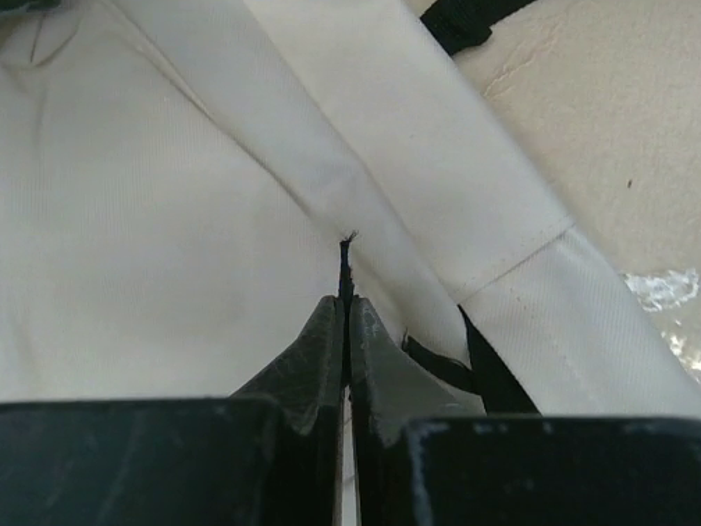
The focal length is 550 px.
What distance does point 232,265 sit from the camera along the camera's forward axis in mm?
184

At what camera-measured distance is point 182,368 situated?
0.186m

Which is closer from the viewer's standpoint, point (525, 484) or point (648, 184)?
point (525, 484)

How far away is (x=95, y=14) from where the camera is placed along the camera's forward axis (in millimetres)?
195

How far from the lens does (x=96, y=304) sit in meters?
0.190

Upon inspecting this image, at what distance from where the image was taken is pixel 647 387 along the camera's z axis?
0.164m

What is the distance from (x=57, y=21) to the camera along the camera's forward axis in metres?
0.198

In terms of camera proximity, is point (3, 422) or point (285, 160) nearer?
point (3, 422)

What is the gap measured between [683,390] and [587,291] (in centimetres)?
4.2

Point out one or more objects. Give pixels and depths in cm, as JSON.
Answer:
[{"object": "bag", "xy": [107, 221], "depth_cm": 19.0}]

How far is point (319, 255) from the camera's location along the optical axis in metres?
0.179

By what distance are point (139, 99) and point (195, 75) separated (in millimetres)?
22

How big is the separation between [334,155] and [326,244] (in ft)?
0.096

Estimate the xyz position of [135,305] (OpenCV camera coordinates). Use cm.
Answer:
(-7.4, 1.5, 18.8)

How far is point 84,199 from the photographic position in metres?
0.192

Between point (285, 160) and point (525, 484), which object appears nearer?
point (525, 484)

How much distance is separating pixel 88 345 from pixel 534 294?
0.494ft

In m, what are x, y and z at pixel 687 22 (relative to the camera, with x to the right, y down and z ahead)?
(0.121, -0.086, 0.191)
